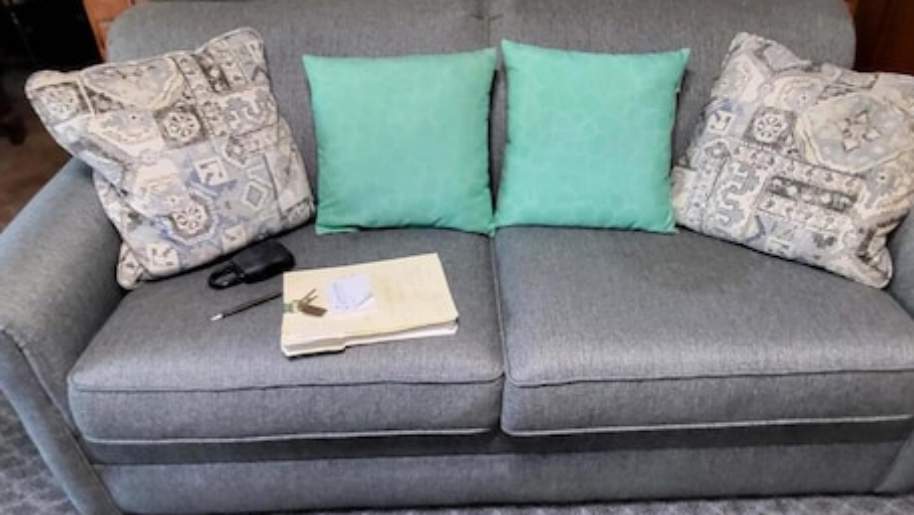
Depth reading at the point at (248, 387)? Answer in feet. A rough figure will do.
5 ft
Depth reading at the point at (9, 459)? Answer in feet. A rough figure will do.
6 ft
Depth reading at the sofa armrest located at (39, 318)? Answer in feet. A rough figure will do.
5 ft
